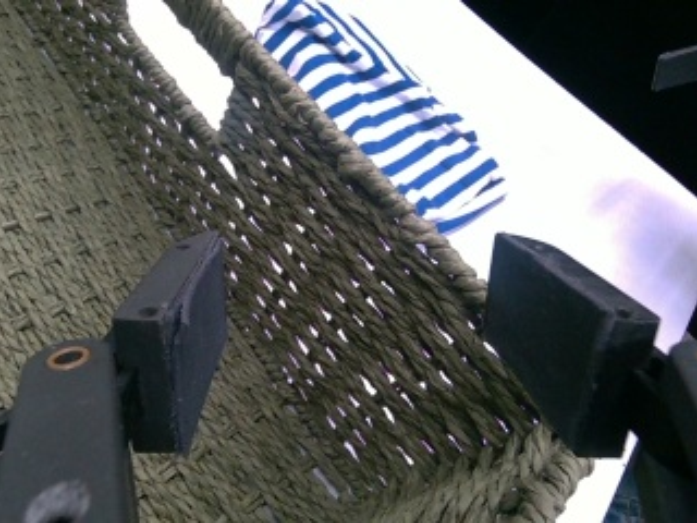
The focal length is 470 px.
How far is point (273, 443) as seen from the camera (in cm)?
19.6

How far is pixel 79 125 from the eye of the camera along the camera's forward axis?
0.243 meters

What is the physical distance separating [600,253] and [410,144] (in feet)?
0.605

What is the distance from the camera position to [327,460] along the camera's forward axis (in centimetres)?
20.1

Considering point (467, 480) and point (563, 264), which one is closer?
point (563, 264)

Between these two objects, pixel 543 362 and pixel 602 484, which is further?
pixel 602 484

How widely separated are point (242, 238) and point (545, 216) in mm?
293

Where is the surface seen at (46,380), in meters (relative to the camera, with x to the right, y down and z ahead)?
(-0.041, 0.016, 0.060)

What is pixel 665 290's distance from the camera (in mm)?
411

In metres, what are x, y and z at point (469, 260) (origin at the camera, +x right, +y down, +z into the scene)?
(0.080, -0.001, 0.326)

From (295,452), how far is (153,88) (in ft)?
0.550

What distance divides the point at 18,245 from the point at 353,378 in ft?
0.511

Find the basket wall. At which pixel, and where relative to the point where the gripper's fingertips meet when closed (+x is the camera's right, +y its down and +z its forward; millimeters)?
(360, 262), offset (3, -2, 36)

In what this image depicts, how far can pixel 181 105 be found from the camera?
189mm

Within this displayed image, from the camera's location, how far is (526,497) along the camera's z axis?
0.103 m

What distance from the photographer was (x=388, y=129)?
1.148 feet

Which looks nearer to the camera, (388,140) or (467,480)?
(467,480)

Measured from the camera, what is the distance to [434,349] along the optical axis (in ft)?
0.461
